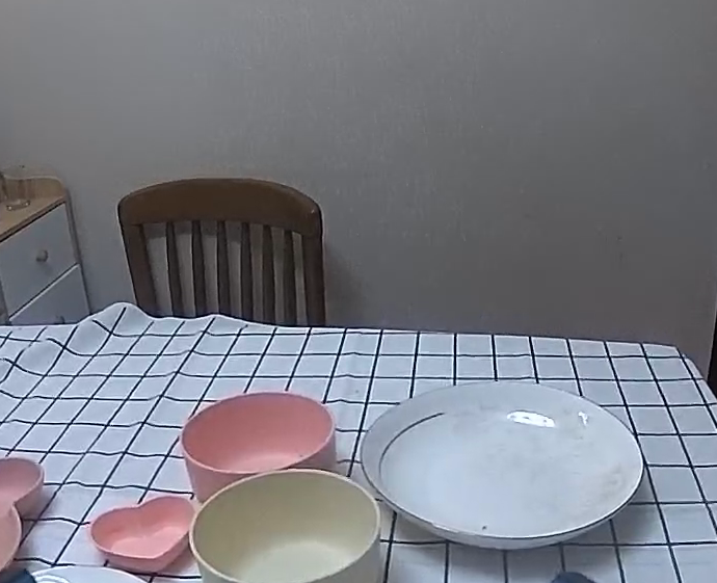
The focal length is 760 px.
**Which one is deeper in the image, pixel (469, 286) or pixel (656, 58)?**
pixel (469, 286)

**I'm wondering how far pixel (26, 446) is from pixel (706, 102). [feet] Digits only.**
4.1

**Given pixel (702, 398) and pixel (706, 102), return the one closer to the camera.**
pixel (702, 398)

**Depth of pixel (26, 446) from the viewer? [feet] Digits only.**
2.1

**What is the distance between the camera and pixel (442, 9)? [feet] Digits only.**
4.3

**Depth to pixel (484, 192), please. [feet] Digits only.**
4.6

